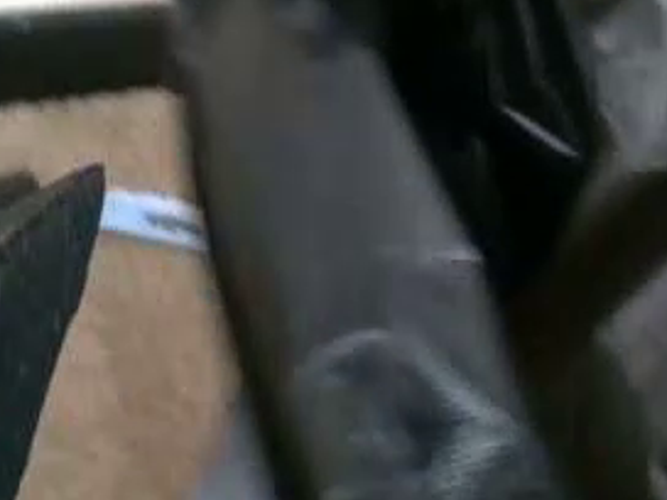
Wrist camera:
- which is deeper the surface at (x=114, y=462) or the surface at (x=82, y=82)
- The surface at (x=82, y=82) lies farther out.
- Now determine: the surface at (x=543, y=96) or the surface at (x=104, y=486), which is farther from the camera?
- It's the surface at (x=104, y=486).
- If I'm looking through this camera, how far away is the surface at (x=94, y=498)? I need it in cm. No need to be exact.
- Roughly 39 cm.
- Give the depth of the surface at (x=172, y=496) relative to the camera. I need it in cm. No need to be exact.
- About 40 cm from the camera.
